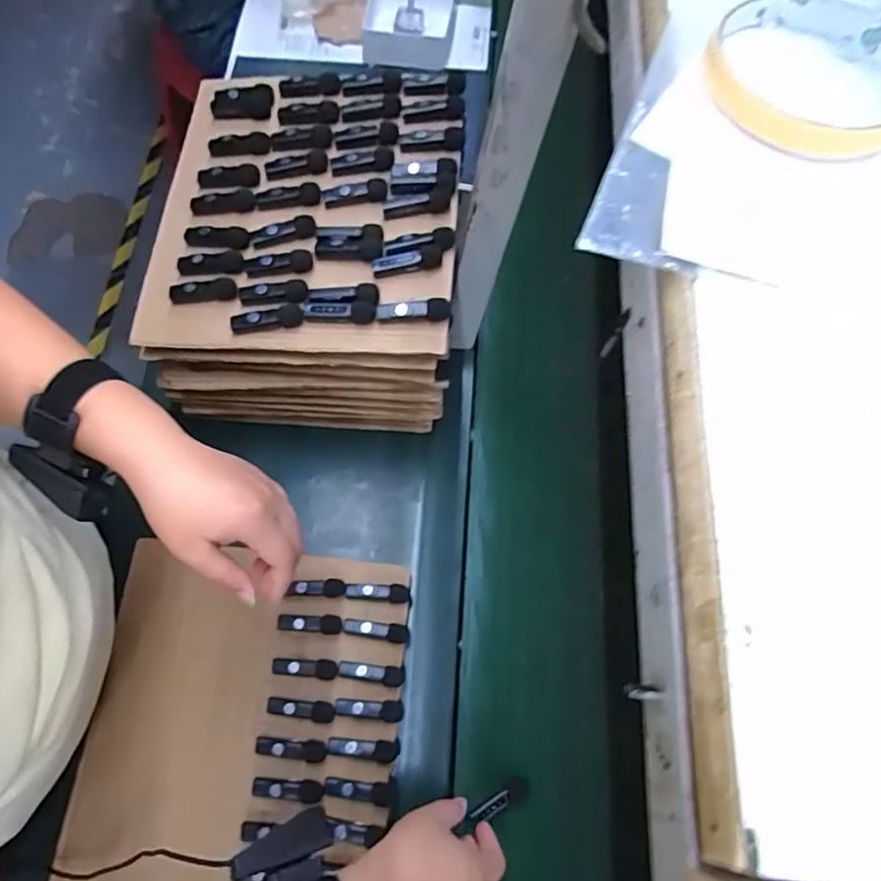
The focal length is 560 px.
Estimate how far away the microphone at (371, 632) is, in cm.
56.1
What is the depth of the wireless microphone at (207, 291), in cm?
53.4
